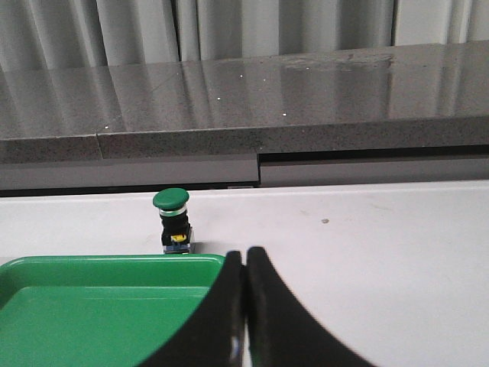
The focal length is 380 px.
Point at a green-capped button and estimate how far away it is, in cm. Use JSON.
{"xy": [173, 220], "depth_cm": 39.2}
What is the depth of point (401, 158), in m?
0.531
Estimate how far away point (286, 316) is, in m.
0.076
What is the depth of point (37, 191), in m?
0.594
